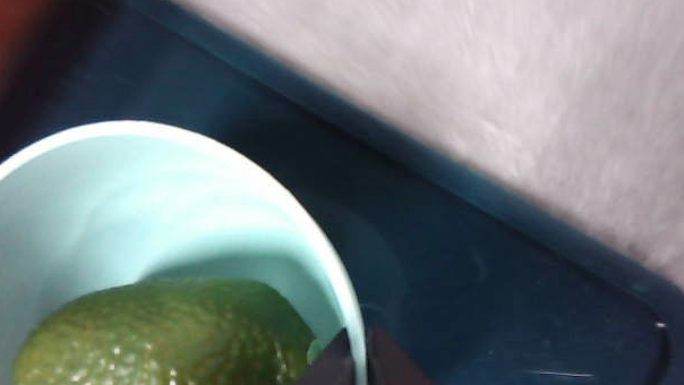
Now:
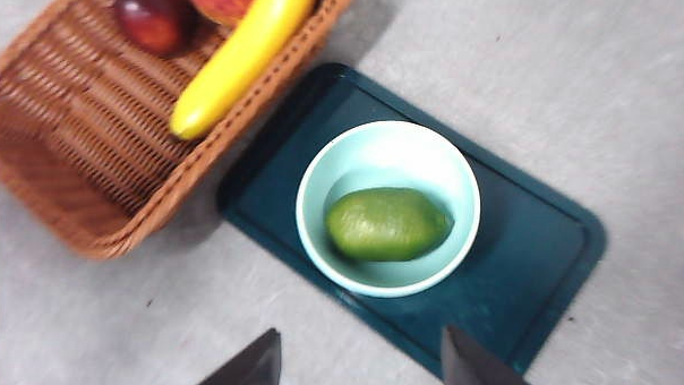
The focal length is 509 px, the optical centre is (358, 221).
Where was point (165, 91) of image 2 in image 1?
out of view
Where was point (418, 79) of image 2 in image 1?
out of view
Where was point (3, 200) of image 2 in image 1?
out of view
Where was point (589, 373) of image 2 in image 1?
out of view
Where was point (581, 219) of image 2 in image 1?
[647, 298]
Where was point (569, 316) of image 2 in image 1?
out of view
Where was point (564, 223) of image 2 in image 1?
[607, 306]
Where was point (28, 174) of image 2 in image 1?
out of view
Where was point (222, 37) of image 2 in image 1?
out of view
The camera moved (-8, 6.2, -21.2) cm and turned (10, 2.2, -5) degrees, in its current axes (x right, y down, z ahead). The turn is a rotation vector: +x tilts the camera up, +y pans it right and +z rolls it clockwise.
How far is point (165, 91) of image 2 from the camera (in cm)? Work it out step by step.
Match in image 1: out of view, so can't triangulate
Estimated depth ≈ 43.2 cm
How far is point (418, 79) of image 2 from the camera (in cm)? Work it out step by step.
Match in image 1: out of view, so can't triangulate
Estimated depth ≈ 42.2 cm
